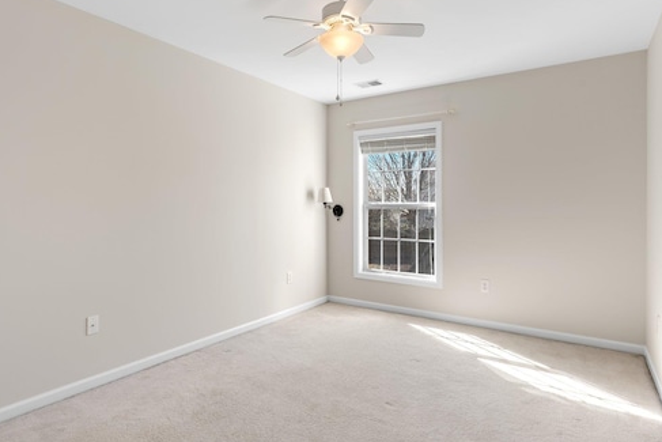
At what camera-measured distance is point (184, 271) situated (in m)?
3.40

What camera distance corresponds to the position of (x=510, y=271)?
3.99 m

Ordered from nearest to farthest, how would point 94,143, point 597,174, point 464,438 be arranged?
point 464,438, point 94,143, point 597,174

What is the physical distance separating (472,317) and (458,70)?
7.76 ft

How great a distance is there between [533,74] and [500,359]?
249 cm

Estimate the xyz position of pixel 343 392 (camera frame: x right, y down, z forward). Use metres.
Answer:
(0.08, 1.09, 2.76)

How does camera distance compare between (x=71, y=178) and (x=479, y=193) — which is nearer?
(x=71, y=178)

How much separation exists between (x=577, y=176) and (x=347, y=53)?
2434 millimetres

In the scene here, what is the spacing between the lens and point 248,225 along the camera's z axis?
400 centimetres

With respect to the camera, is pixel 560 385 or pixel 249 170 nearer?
pixel 560 385

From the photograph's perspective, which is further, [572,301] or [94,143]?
[572,301]

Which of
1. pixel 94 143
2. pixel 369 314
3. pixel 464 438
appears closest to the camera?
pixel 464 438

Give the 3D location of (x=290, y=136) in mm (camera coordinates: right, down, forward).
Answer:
(-440, -909, 4496)

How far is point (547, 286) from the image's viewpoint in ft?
12.5

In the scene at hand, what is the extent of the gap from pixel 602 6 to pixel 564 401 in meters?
2.45

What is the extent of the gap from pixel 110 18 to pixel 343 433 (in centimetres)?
294

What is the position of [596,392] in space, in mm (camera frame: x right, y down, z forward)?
(1695, 1092, 2776)

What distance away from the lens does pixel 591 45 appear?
3.23 meters

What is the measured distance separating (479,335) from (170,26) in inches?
141

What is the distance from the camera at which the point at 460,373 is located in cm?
306

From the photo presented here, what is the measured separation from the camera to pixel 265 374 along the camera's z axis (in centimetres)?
303

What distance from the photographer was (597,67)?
3493mm

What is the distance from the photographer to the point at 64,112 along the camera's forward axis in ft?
8.44
